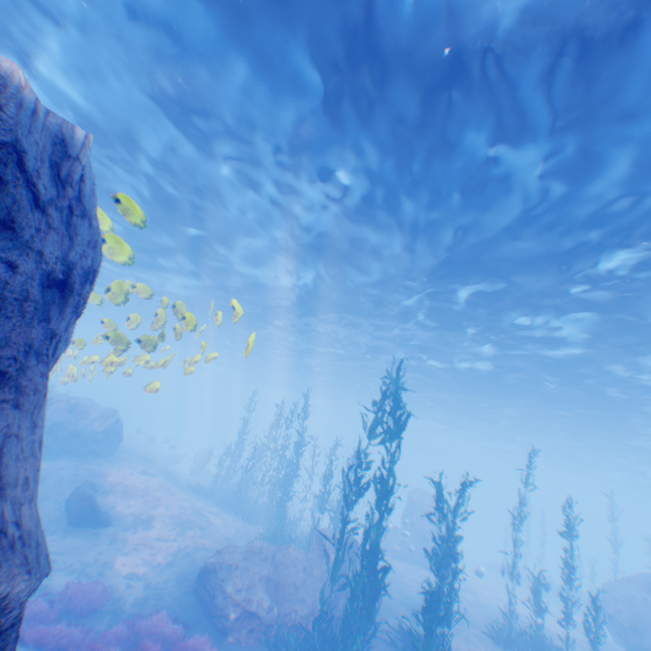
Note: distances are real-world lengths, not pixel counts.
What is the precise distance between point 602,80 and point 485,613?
21355mm

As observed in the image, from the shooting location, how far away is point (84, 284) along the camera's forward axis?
17.6 ft

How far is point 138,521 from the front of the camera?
17.0 m

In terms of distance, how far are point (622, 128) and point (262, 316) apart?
2269cm

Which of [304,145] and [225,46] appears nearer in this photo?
[225,46]

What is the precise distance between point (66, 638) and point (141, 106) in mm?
15351

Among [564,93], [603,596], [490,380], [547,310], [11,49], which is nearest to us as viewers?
[564,93]

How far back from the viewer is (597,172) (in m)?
10.5

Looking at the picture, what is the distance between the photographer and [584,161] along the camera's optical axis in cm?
1030

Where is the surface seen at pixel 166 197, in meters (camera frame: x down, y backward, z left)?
(-5.68, -16.79, 7.06)

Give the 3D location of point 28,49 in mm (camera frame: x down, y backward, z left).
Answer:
(-8316, -11091, 8950)

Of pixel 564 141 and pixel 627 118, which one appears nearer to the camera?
pixel 627 118

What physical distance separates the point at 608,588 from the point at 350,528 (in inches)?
687

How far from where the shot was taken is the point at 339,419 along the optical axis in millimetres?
70039

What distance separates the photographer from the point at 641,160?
9910mm

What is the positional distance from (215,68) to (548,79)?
803 centimetres

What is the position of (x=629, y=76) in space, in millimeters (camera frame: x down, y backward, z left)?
(-5019, -8249, -6081)

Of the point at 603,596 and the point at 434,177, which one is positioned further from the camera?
the point at 603,596

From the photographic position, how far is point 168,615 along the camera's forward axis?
12.1 metres

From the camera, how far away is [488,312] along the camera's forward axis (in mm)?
19041

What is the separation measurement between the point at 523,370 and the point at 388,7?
71.5 feet

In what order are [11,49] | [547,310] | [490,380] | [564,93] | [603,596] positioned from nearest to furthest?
[564,93] → [11,49] → [547,310] → [603,596] → [490,380]

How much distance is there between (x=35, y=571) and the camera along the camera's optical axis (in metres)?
3.88
